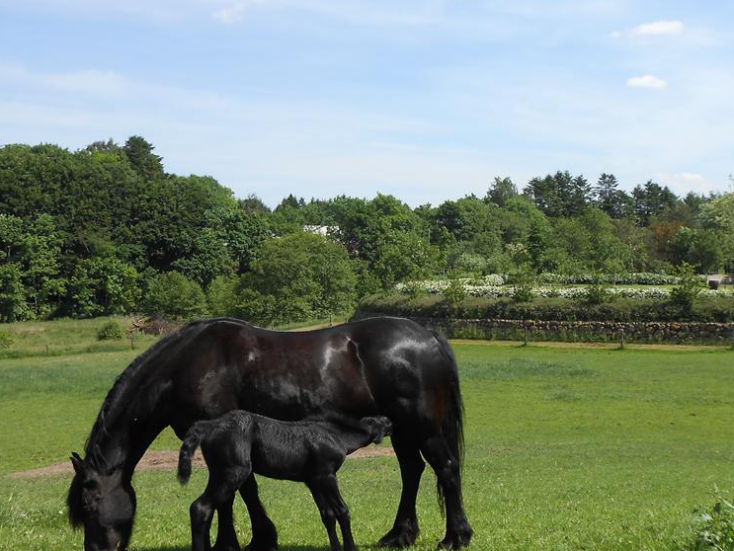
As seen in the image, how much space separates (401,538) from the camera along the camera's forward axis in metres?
8.13

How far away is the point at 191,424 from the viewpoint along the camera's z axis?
7722 millimetres

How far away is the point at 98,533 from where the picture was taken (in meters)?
7.47

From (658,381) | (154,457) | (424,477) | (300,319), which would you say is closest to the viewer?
(424,477)

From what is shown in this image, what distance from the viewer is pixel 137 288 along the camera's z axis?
253ft

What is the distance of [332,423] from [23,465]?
14.8 meters

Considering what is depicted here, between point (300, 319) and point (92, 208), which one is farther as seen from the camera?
point (92, 208)

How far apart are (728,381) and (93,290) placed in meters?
59.9

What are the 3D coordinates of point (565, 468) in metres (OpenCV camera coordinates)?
(3.88, 3.78, 16.09)

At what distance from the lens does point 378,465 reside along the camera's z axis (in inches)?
726

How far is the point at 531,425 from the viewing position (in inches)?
901

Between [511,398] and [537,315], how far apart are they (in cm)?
1834

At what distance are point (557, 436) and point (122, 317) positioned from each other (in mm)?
59638

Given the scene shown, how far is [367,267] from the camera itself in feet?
261

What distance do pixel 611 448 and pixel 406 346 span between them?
12.2 meters

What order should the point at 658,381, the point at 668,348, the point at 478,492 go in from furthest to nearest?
the point at 668,348 > the point at 658,381 > the point at 478,492

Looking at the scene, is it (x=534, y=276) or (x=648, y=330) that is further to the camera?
(x=534, y=276)

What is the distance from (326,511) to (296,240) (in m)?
55.7

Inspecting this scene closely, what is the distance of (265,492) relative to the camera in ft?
49.5

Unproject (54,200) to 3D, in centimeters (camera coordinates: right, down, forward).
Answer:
(-2812, -669, 7874)

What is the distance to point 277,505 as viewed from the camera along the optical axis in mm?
12453

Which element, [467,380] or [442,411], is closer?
[442,411]

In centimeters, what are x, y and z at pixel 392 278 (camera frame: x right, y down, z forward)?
(190, 28, 6092)
